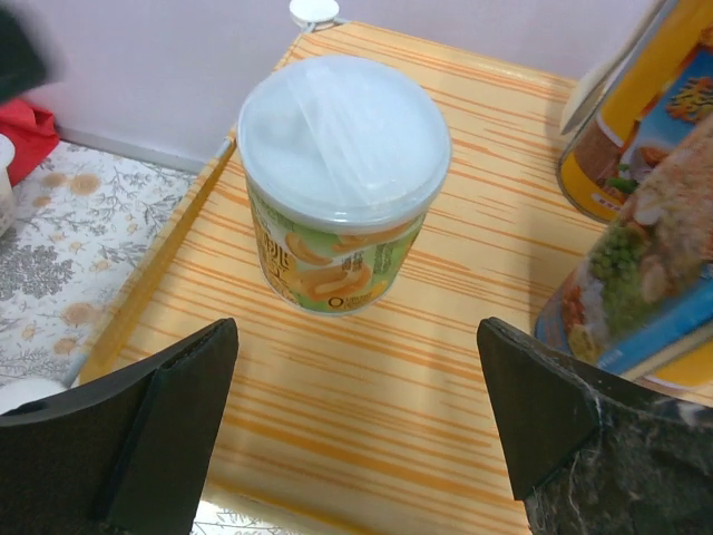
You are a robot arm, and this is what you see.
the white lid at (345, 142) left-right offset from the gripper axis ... Left by 0.4 centimetres
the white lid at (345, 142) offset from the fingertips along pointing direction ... 4.7 centimetres
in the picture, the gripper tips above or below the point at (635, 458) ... Above
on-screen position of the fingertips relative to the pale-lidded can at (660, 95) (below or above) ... Below
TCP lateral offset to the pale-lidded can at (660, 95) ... Right by 13.2 centimetres
